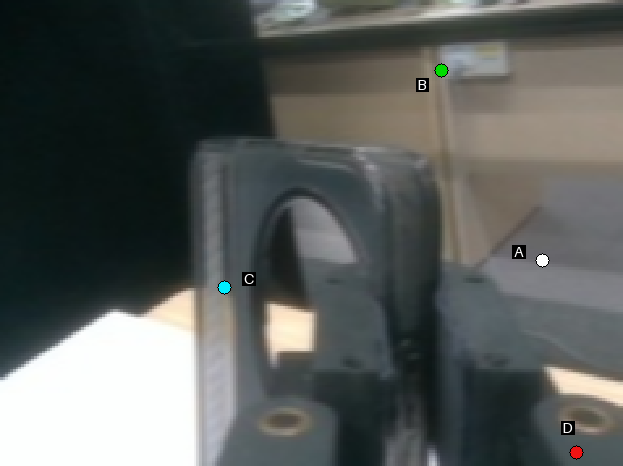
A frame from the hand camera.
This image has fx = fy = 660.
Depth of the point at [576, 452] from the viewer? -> 0.06 m.
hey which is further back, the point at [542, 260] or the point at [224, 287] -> The point at [542, 260].
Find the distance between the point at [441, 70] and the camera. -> 1.69 m.
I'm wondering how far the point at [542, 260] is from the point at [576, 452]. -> 1.99 m.
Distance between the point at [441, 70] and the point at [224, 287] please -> 1.63 m.
